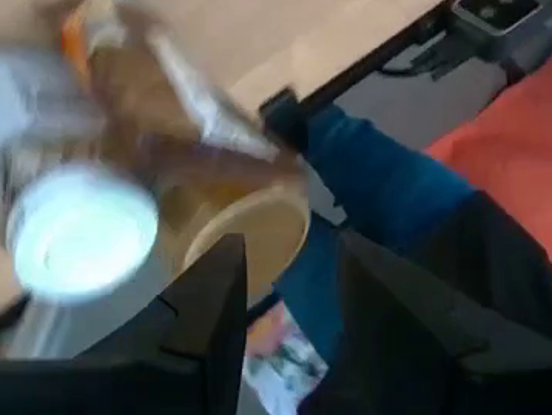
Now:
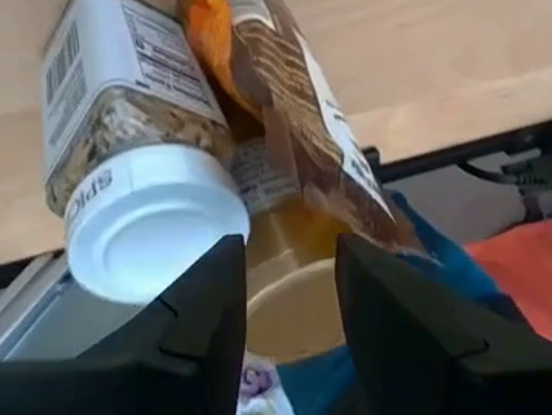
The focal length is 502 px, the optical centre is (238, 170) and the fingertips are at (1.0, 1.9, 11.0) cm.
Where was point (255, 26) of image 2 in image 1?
[105, 46]
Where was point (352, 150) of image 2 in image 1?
[215, 120]
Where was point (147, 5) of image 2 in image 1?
[28, 52]
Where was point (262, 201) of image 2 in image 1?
[167, 180]
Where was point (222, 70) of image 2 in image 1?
[98, 84]
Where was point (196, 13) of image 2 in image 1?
[66, 42]
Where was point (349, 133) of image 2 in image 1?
[213, 105]
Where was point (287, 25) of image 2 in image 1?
[138, 30]
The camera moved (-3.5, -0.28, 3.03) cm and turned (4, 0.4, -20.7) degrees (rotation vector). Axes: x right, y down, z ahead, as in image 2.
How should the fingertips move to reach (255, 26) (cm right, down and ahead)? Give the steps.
In image 1: (105, 46)
Lens distortion: small
Corrected for the turn = (105, 46) rotated by (-4, -0.4, 20.7) degrees = (149, 43)
Parallax in x = 149 − 255 = -106 px
Pixels from centre = 149 − 238 = -89 px
Depth = (focal length × move right − pixels from centre × move ahead) / parallax = (502 × (-3.5) − (-89) × 3.03) / (-106) = (-1757 − (-269.67)) / (-106) = -1487.33 / (-106) = 14.0 cm
Right of the camera = (x − centre x) × depth / focal length = (255 − 238) × 14.0 / 502 = 0.5 cm
Down from the camera = (y − centre y) × depth / focal length = (26 − 170) × 14.0 / 502 = -4.0 cm
From the fingertips = (right, down, depth) − fingertips = (0.5, -4.0, 14.0) − (1.0, 1.9, 11.0) = (-0.5, -5.9, 3.0) cm
Between the fingers? no
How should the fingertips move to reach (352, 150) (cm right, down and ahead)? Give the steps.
In image 1: (215, 120)
Lens distortion: small
Corrected for the turn = (215, 120) rotated by (-4, -0.4, 20.7) degrees = (225, 149)
Parallax in x = 225 − 352 = -127 px
Pixels from centre = 225 − 238 = -13 px
Depth = (focal length × move right − pixels from centre × move ahead) / parallax = (502 × (-3.5) − (-13) × 3.03) / (-127) = (-1757 − (-39.39)) / (-127) = -1717.61 / (-127) = 13.5 cm
Right of the camera = (x − centre x) × depth / focal length = (352 − 238) × 13.5 / 502 = 3.1 cm
Down from the camera = (y − centre y) × depth / focal length = (150 − 170) × 13.5 / 502 = -0.5 cm
From the fingertips = (right, down, depth) − fingertips = (3.1, -0.5, 13.5) − (1.0, 1.9, 11.0) = (2.1, -2.4, 2.5) cm
Between the fingers? no
